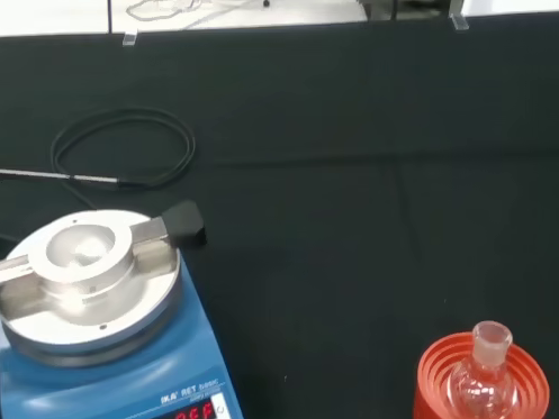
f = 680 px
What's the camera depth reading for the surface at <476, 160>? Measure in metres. 0.791 metres
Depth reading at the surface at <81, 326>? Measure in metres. 0.501 metres
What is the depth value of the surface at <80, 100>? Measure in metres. 0.907 metres
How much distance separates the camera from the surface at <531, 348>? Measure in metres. 0.595 metres
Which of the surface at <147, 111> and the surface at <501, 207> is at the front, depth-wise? the surface at <501, 207>
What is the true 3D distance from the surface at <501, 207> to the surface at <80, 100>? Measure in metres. 0.546 metres
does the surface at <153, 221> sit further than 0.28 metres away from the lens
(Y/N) Y
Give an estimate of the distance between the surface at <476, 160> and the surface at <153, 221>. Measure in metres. 0.410 metres
